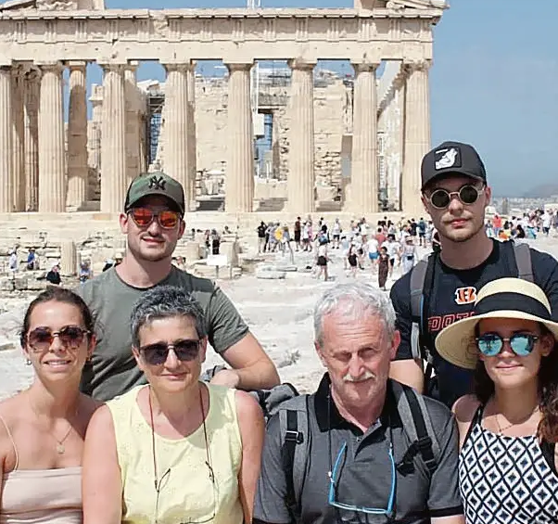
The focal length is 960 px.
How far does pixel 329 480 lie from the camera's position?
408 cm

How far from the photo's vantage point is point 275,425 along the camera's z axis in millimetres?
4183

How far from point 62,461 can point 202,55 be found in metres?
38.0

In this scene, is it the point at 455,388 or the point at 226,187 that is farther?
the point at 226,187

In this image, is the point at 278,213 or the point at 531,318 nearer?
the point at 531,318

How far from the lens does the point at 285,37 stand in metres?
41.1

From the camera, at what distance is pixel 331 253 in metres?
31.7

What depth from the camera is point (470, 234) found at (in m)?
4.86

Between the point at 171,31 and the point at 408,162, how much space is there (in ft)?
38.5

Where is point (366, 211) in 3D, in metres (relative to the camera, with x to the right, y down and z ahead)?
(3.72, -2.13, 40.71)

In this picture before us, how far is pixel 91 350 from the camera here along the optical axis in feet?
15.6

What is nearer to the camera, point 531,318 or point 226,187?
point 531,318

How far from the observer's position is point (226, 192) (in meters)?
41.5

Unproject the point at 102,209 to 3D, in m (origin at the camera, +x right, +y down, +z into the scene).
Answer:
(-7.66, -2.29, 41.53)

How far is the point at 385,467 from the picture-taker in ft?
13.4

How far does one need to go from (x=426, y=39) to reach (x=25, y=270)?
19.7 m

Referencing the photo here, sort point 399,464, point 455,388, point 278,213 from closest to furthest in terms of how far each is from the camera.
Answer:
point 399,464 < point 455,388 < point 278,213

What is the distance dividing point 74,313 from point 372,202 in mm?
36867

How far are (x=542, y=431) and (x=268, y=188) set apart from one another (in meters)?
46.8

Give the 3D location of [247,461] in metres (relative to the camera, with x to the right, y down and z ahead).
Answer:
(-0.15, 0.92, 4.45)

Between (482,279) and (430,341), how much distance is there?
16.3 inches

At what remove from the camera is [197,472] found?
4345 millimetres

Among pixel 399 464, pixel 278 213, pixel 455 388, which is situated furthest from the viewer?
pixel 278 213
